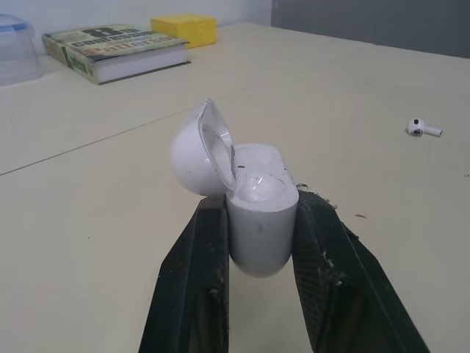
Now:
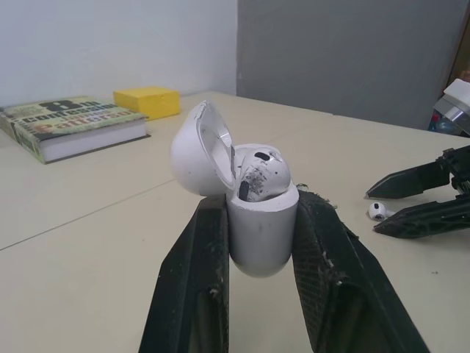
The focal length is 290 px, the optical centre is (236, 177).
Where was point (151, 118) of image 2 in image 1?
[190, 46]
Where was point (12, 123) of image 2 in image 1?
[62, 47]
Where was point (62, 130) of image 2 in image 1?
[111, 53]
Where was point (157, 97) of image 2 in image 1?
[195, 24]
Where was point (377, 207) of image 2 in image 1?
[416, 122]
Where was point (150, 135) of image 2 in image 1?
[190, 62]
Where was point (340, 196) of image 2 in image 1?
[380, 116]
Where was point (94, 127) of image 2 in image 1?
[140, 50]
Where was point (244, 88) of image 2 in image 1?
[278, 17]
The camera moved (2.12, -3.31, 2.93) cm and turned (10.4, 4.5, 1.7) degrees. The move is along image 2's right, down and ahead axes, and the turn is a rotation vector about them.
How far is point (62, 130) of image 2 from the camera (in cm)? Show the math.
In image 1: (111, 53)
Lens distortion: small
With the camera's turn undone = (111, 53) rotated by (-10.4, -4.5, -1.7) degrees = (88, 112)
Parallax in x = 88 − 62 = 26 px
Pixels from centre = 88 − 236 = -148 px
Depth = (focal length × move right − pixels from centre × move ahead) / parallax = (290 × 2.12 − (-148) × 2.93) / 26 = (614.8 − (-433.64)) / 26 = 1048.44 / 26 = 40.3 cm
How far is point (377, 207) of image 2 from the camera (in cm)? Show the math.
In image 1: (416, 122)
Lens distortion: small
With the camera's turn undone = (416, 122) rotated by (-10.4, -4.5, -1.7) degrees = (382, 172)
Parallax in y = 172 − 207 = -35 px
Pixels from centre = 172 − 177 = -5 px
Depth = (focal length × move down − pixels from centre × move ahead) / parallax = (290 × (-3.31) − (-5) × 2.93) / (-35) = (-959.9 − (-14.65)) / (-35) = -945.25 / (-35) = 27.0 cm
